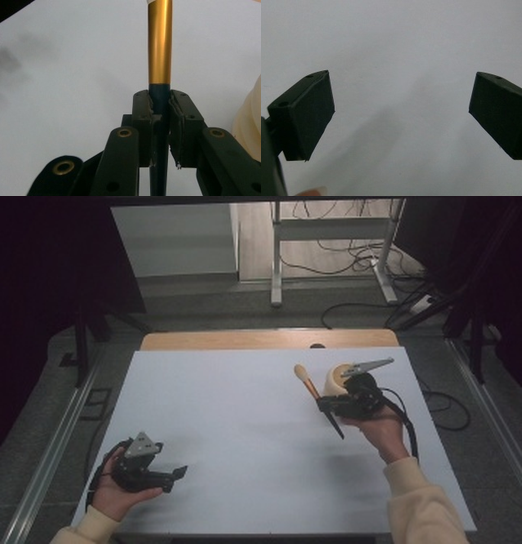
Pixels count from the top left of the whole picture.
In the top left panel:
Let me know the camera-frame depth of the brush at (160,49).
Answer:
approximately 9.2 cm
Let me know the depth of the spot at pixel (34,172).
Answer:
approximately 24.0 cm
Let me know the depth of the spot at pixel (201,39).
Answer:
approximately 26.8 cm
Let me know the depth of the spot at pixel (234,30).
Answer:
approximately 25.9 cm
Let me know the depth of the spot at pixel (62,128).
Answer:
approximately 26.1 cm
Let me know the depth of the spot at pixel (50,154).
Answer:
approximately 24.6 cm
